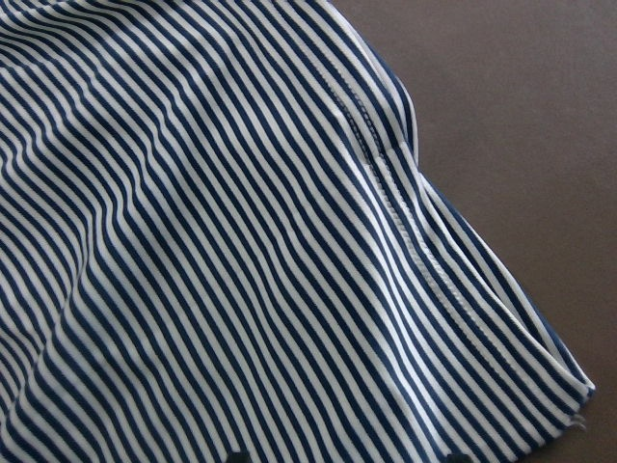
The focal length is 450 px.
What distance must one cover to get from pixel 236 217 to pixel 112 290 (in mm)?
64

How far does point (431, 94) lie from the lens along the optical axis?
0.682 ft

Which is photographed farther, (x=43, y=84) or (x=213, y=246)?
(x=43, y=84)

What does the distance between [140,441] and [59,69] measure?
184 mm

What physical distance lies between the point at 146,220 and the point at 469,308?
0.478 ft

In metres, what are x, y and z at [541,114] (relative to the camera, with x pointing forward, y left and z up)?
(0.201, -0.105, 0.052)

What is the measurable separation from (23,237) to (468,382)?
0.213m

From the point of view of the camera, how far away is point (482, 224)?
196 millimetres

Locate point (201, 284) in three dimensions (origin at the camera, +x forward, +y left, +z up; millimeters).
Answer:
(200, 49, -24)

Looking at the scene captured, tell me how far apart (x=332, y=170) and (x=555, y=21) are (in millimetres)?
128

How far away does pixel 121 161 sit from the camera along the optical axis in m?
0.213

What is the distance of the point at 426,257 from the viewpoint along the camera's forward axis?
19.0 cm

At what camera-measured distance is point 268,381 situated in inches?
7.42

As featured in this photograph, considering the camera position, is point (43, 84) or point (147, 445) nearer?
point (147, 445)

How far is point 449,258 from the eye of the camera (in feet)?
0.621

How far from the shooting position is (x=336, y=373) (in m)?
0.184

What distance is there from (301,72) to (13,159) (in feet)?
0.480

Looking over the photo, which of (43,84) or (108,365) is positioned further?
(43,84)

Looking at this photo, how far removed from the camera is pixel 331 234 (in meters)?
0.190

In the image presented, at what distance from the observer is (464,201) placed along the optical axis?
0.198 meters

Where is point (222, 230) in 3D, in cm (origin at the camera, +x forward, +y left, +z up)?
(20.4, 4.0, 0.0)
